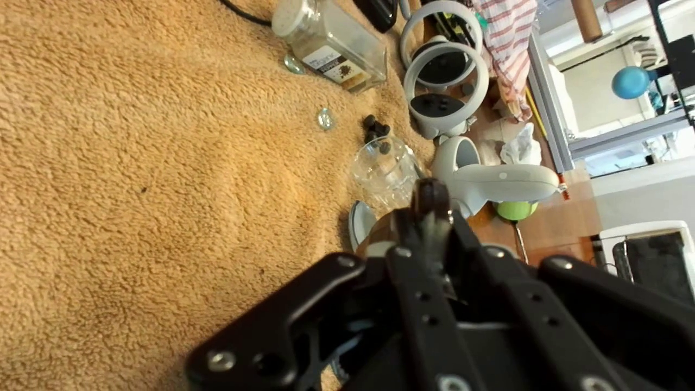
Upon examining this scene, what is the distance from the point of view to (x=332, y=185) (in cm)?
32.4

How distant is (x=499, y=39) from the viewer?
0.753 m

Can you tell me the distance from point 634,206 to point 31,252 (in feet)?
9.683

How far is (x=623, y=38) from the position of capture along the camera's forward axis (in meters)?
3.278

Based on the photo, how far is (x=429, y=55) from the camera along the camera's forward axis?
450 mm

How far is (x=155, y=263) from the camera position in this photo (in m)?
0.207

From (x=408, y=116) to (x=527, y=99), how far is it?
601 mm

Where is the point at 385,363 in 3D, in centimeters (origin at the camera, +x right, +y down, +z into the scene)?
(0.7, 3.6, 8.6)

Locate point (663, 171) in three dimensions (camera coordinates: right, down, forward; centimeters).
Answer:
(190.1, -15.7, 242.7)

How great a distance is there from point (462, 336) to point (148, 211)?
0.184m

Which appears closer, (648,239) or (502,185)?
(502,185)

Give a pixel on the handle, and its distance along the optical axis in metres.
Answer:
(431, 195), 0.158 metres

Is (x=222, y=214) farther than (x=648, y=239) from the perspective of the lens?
No

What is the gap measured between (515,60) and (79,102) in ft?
2.626

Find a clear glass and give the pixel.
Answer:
(384, 171)

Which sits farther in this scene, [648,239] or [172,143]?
[648,239]

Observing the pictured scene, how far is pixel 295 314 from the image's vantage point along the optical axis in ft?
0.320

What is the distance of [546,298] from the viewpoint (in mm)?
98

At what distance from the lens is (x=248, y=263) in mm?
251
